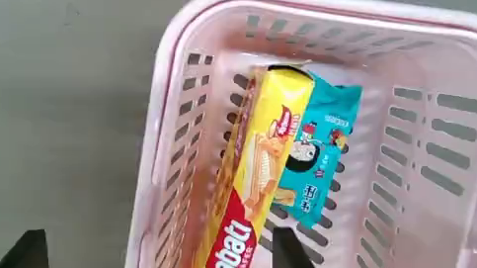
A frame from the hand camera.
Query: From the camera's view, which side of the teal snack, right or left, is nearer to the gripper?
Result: left
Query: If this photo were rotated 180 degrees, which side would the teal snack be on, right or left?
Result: left
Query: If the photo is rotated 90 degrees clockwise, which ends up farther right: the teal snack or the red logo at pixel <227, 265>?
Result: the teal snack
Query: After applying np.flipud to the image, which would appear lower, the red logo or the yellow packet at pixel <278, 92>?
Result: the yellow packet
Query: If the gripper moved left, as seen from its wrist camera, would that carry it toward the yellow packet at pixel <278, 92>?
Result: no
